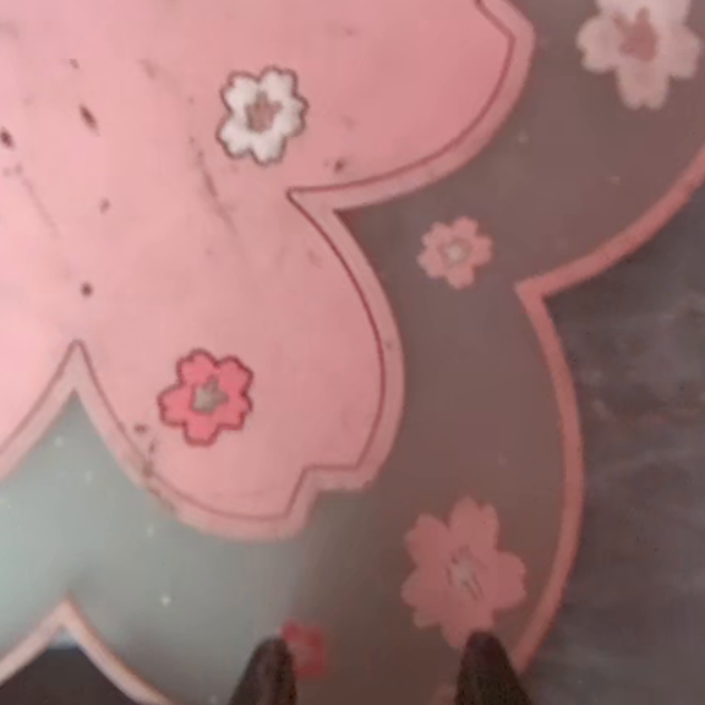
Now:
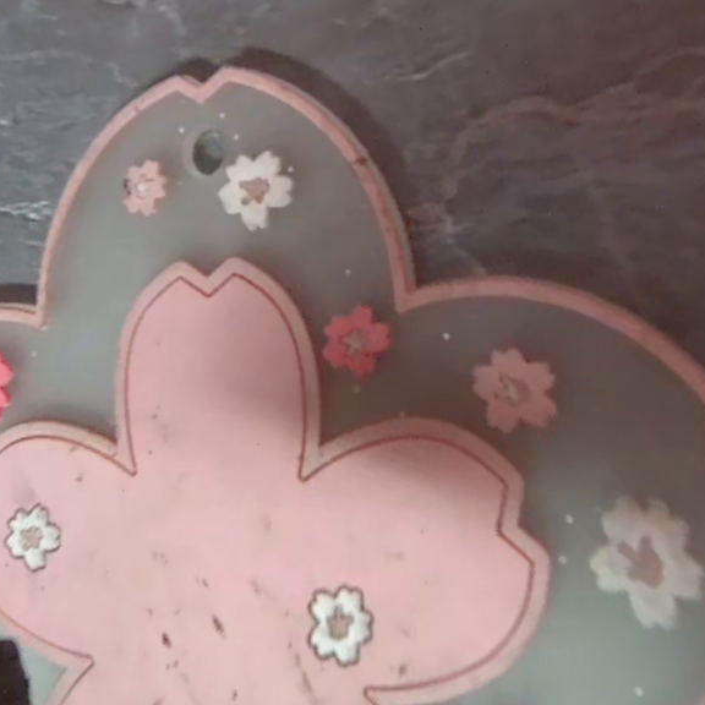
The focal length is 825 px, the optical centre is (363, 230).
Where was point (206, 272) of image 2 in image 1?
out of view
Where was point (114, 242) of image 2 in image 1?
out of view
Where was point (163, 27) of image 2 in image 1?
out of view
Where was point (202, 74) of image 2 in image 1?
out of view
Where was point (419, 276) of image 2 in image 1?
out of view
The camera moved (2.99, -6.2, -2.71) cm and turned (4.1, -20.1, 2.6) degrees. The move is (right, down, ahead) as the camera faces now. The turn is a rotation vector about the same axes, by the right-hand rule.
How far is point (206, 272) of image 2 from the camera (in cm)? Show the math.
In image 1: out of view, so can't triangulate
Depth by eye ~ 13.4 cm
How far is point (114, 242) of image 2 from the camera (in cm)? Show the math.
In image 1: out of view, so can't triangulate
Depth by eye ~ 14.1 cm
